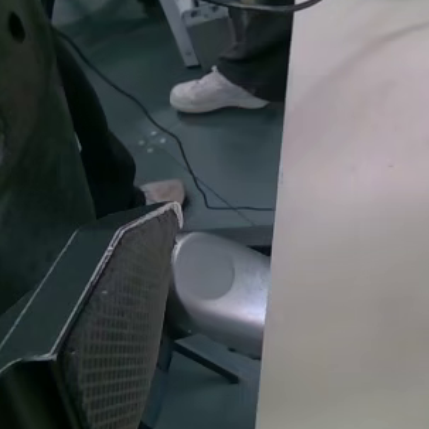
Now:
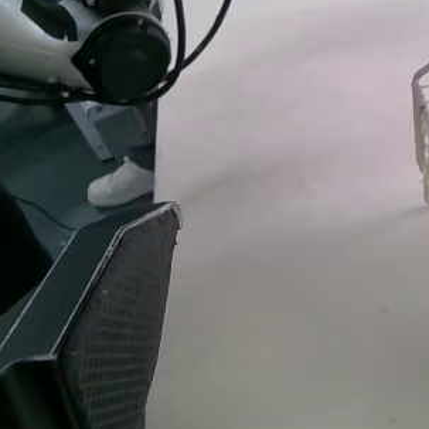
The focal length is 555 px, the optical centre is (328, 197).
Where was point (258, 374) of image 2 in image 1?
[387, 339]
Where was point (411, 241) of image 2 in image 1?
out of view
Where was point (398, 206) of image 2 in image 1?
out of view
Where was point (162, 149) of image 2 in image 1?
[296, 76]
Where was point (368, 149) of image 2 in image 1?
out of view
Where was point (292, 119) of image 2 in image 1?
out of view
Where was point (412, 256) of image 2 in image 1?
out of view
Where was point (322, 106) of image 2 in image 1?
out of view
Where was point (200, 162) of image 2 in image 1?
[337, 97]
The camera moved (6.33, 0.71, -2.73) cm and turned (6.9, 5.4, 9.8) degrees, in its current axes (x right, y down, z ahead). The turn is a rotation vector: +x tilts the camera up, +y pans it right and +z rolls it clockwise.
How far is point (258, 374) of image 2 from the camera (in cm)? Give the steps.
Same point in image 1: (387, 339)
Lens distortion: small
With the camera's turn undone = (387, 339) rotated by (-6.9, -5.4, -9.8) degrees = (366, 403)
Shift in x = 366 − 258 = 108 px
Pixels from centre = 366 − 328 = 38 px
Depth = (focal length × move right − pixels from centre × move ahead) / shift = (555 × 6.33 − 38 × (-2.73)) / 108 = (3513.15 − (-103.74)) / 108 = 3616.89 / 108 = 33.5 cm
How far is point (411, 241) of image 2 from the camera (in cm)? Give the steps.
Same point in image 1: out of view, so can't triangulate
Estimated depth ≈ 37.6 cm
